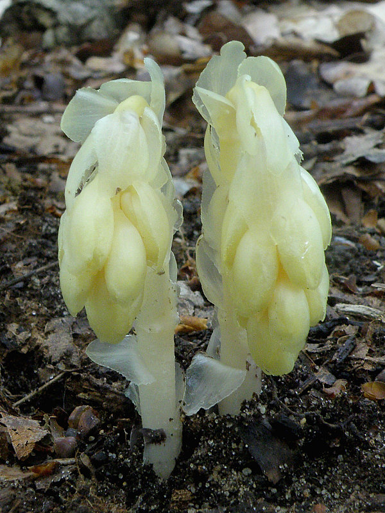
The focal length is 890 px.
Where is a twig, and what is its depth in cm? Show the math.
Pixel: (40, 389)
Opposite edges: (13, 406), (70, 370)
Size in pixels = √((70 − 13)² + (406 − 370)²) = 67 px
Physical size ≈ 2.0 cm
Depth = focal length × physical size ÷ size in pixels = 890 × 2.0 ÷ 67 = 26.6 cm
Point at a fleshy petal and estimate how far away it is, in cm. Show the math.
Pixel: (253, 273)
Opposite edges: (248, 316), (261, 230)
Size in pixels = √((261 − 248)² + (316 − 230)²) = 87 px
Physical size ≈ 1.9 cm
Depth = focal length × physical size ÷ size in pixels = 890 × 1.9 ÷ 87 = 19.4 cm
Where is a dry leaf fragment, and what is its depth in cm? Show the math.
Pixel: (191, 324)
Opposite edges: (175, 328), (206, 322)
Size in pixels = √((206 − 175)² + (328 − 322)²) = 32 px
Physical size ≈ 1.1 cm
Depth = focal length × physical size ÷ size in pixels = 890 × 1.1 ÷ 32 = 30.6 cm
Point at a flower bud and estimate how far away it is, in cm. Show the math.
Pixel: (125, 262)
Opposite edges: (120, 210), (124, 304)
Size in pixels = √((124 − 120)² + (304 − 210)²) = 94 px
Physical size ≈ 2.0 cm
Depth = focal length × physical size ÷ size in pixels = 890 × 2.0 ÷ 94 = 18.9 cm
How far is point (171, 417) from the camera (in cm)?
23.1
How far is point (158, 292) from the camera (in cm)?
21.5
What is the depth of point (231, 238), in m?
0.194
